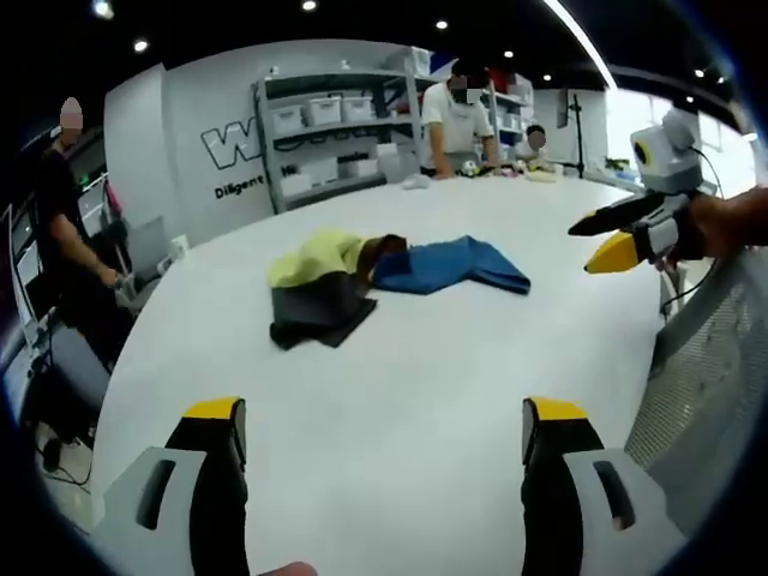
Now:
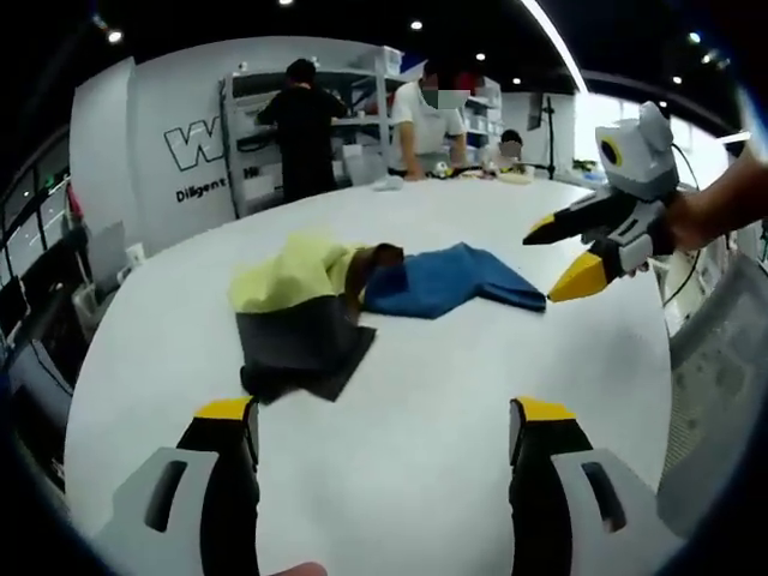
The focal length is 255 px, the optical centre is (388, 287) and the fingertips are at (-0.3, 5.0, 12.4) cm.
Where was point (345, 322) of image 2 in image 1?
[355, 295]
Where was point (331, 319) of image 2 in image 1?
[342, 291]
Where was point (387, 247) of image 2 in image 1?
[393, 238]
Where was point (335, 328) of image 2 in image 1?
[343, 297]
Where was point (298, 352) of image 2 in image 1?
[315, 313]
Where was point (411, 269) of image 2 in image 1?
[414, 256]
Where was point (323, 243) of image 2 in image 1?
[340, 232]
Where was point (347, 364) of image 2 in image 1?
[350, 323]
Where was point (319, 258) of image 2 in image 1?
[335, 244]
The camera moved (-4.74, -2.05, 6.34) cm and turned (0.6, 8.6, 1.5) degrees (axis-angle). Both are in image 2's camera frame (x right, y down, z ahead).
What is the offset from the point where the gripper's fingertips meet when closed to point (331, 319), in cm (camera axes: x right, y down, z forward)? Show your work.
Same point in image 1: (342, 291)
Lens distortion: small
With the camera's turn undone = (342, 291) rotated by (-0.6, -8.6, -1.5) degrees = (301, 296)
Shift in x = 301 - 331 = -30 px
Pixels from centre = 301 - 388 = -87 px
Depth = (focal length · move right - pixels from centre · move ahead) / shift = (255 · (-4.74) - (-87) · 6.34) / (-30) = (-1208.7 - (-551.58)) / (-30) = -657.12 / (-30) = 21.9 cm
Right of the camera = (x - centre x) · depth / focal length = (331 - 388) · 21.9 / 255 = -4.9 cm
Down from the camera = (y - centre y) · depth / focal length = (319 - 287) · 21.9 / 255 = 2.7 cm
Offset = (right, down, depth) - fingertips = (-4.9, 2.7, 21.9) - (-0.3, 5.0, 12.4) = (-4.6, -2.3, 9.5) cm
Is that point where the fingertips would close? no
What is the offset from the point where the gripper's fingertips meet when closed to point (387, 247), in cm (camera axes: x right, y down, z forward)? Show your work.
Same point in image 1: (393, 238)
Lens distortion: small
With the camera's turn undone = (393, 238) rotated by (-0.6, -8.6, -1.5) degrees = (353, 241)
Shift in x = 353 - 387 = -34 px
Pixels from centre = 353 - 388 = -35 px
Depth = (focal length · move right - pixels from centre · move ahead) / shift = (255 · (-4.74) - (-35) · 6.34) / (-34) = (-1208.7 - (-221.9)) / (-34) = -986.8 / (-34) = 29.0 cm
Right of the camera = (x - centre x) · depth / focal length = (387 - 388) · 29.0 / 255 = -0.1 cm
Down from the camera = (y - centre y) · depth / focal length = (247 - 287) · 29.0 / 255 = -4.5 cm
Offset = (right, down, depth) - fingertips = (-0.1, -4.5, 29.0) - (-0.3, 5.0, 12.4) = (0.2, -9.5, 16.6) cm
Is that point where the fingertips would close? no
